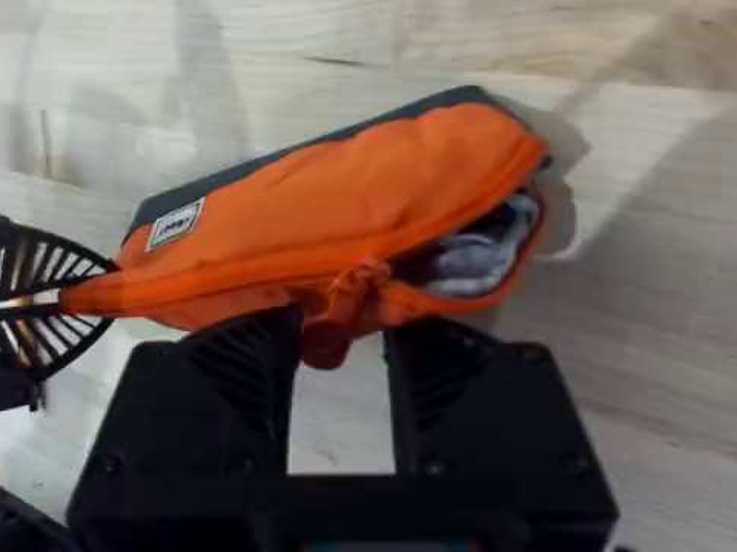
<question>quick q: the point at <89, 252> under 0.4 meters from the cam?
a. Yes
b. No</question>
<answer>a</answer>
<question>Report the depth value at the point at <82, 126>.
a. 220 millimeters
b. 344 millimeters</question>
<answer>b</answer>
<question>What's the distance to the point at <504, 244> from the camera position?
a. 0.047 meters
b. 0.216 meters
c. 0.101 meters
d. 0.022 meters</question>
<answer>b</answer>
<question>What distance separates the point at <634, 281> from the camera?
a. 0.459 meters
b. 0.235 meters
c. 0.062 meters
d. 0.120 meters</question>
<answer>b</answer>
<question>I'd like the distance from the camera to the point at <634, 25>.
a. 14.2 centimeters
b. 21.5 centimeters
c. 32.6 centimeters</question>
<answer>b</answer>
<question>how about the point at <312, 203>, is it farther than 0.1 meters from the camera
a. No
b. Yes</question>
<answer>b</answer>
